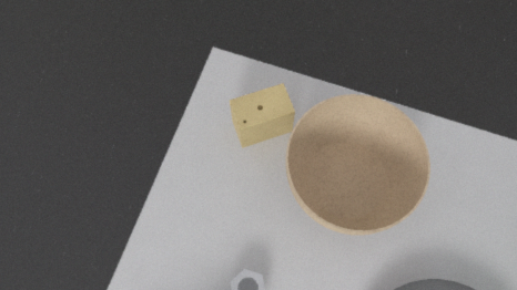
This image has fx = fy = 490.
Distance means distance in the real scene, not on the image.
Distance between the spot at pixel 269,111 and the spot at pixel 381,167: 17 cm
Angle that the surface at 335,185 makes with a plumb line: 90°
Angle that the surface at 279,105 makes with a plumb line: 90°
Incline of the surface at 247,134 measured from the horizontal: 90°
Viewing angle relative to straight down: 20°
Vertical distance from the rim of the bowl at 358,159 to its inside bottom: 8 cm
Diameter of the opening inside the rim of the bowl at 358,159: 16 cm
